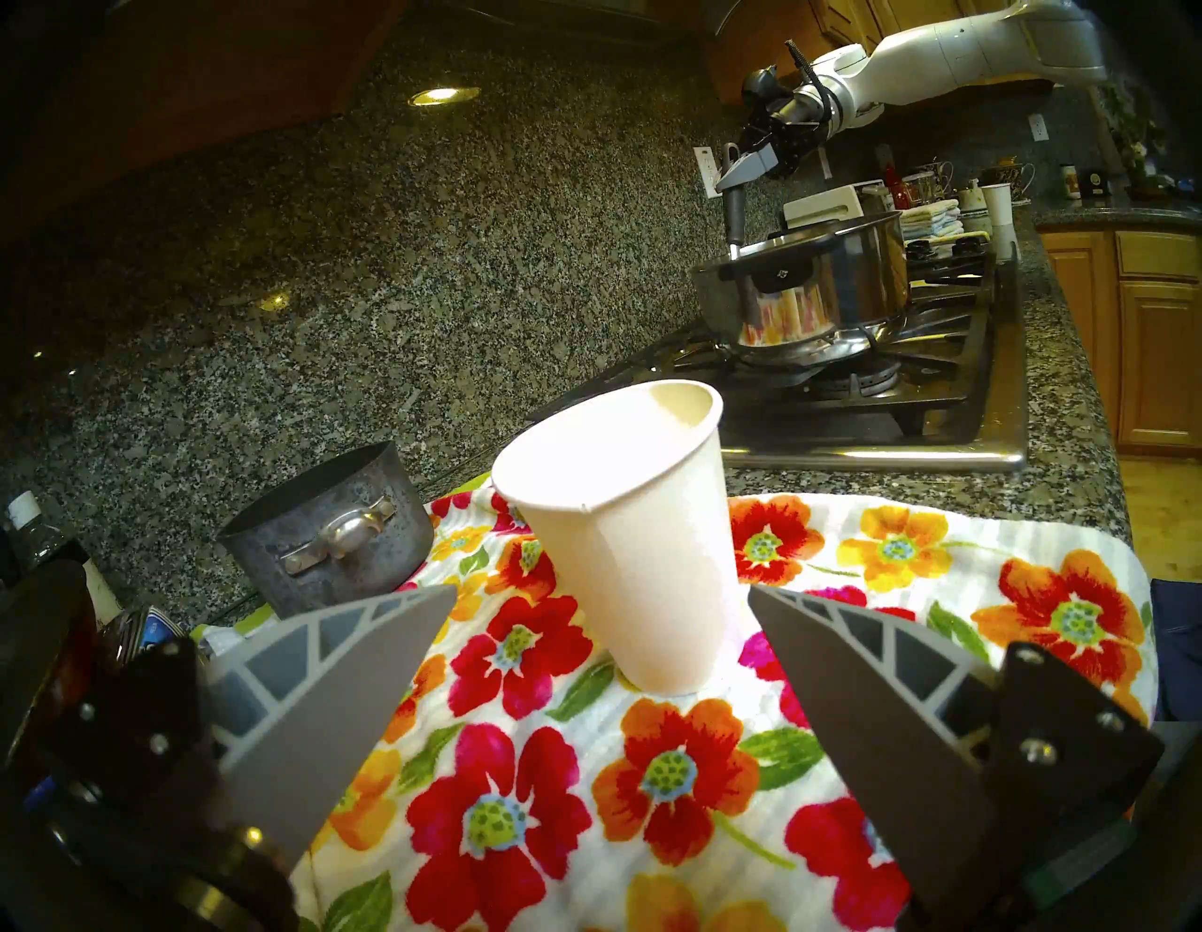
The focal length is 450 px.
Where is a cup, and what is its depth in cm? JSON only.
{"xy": [653, 577], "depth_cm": 14.4}
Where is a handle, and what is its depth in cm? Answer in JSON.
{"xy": [360, 525], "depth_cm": 30.6}
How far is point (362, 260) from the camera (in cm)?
49.9
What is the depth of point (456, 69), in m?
0.546
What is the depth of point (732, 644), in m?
0.188
